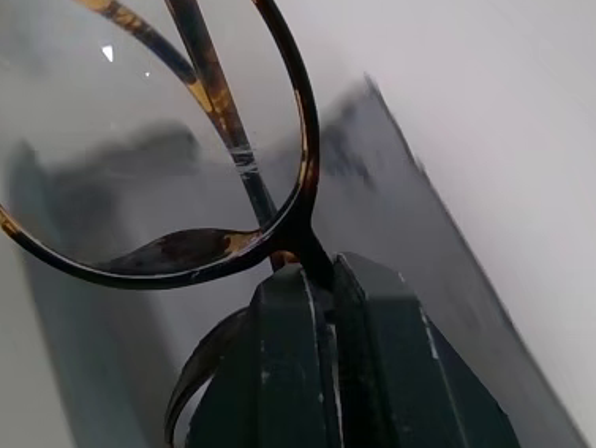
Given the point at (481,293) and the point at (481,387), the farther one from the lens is the point at (481,293).
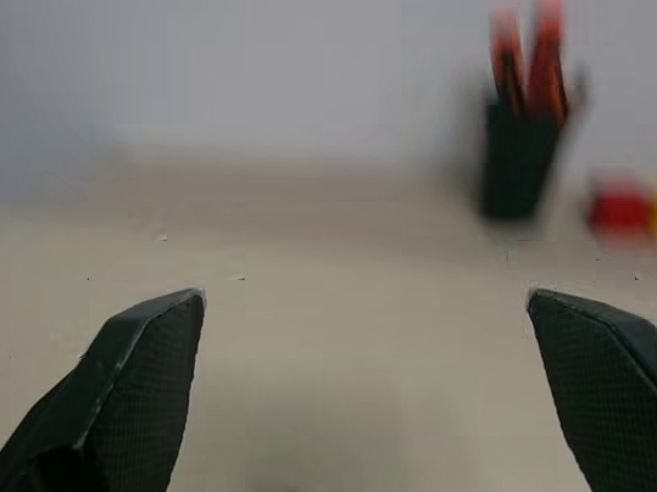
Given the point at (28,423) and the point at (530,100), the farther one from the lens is the point at (530,100).
